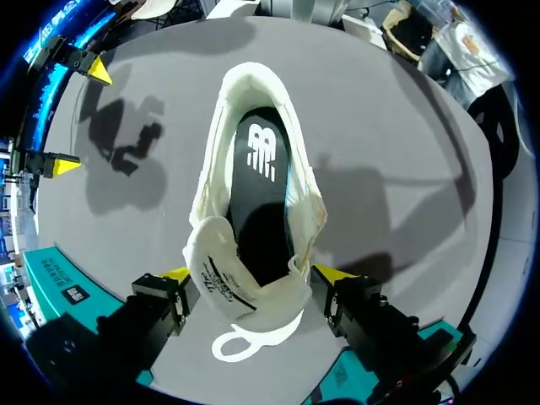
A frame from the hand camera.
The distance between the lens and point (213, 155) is 138 mm.
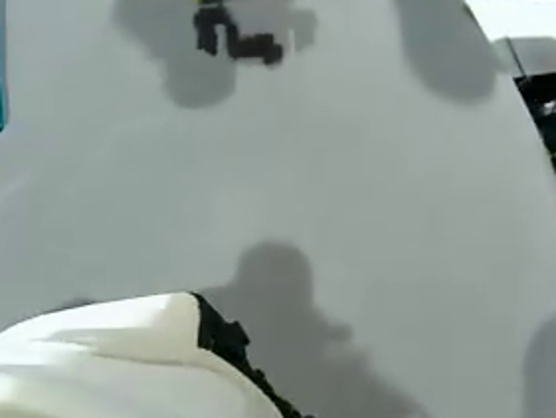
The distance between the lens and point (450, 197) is 430 mm.
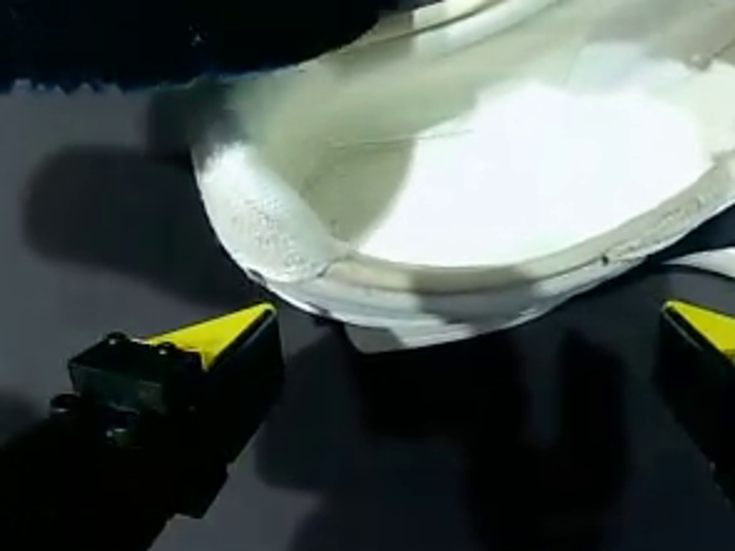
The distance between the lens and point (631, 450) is 177 mm.
